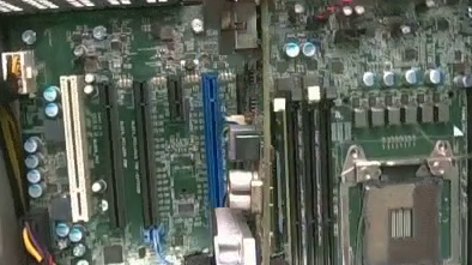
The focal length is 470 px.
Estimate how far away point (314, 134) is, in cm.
28.6
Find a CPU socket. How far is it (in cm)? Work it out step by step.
Pixel: (398, 204)
Endpoints: (340, 226), (459, 220)
Apparent span = sqrt((459 - 340)^2 + (226 - 220)^2) = 119 px
True span: about 7.8 cm
Depth = focal length * true span / apparent span = 470 * 7.8 / 119 = 30.8 cm
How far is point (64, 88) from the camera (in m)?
0.270
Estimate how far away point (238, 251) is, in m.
0.132
